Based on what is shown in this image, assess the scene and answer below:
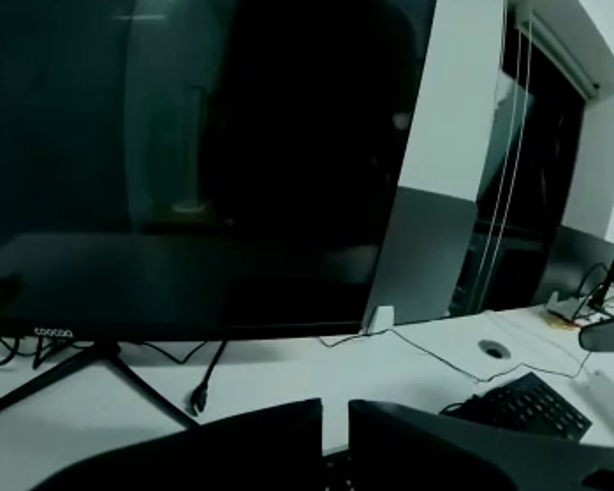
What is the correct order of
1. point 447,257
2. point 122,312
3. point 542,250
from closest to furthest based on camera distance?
1. point 122,312
2. point 447,257
3. point 542,250

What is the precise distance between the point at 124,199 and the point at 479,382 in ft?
1.601

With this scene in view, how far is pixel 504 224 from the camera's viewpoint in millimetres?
947

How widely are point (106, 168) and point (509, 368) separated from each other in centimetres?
58.7

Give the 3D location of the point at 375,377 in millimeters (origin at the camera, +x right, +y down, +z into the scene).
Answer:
(94, 186, 339)

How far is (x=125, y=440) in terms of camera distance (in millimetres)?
204

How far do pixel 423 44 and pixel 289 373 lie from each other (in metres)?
0.393

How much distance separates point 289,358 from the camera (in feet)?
1.204

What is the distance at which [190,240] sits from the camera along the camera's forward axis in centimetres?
20.3

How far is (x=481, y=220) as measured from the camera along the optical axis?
0.881 metres

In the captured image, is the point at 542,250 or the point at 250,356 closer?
the point at 250,356

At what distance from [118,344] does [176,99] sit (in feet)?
1.165

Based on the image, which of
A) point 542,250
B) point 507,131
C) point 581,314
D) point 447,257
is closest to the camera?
point 447,257

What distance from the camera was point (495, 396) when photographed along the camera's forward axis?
0.269 meters

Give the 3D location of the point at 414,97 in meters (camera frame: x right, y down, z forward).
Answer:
(0.087, -0.126, 0.199)

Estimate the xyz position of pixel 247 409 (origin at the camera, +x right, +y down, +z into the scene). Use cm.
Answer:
(-7.2, 18.5, 27.2)

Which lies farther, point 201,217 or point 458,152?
point 458,152

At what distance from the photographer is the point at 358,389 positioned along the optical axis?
315 millimetres

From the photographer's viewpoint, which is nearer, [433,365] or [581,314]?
[433,365]

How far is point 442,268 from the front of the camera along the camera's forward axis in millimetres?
432

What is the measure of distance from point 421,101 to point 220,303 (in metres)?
0.617

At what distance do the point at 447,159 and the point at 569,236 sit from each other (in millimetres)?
416

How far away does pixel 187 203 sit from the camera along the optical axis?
0.631 ft
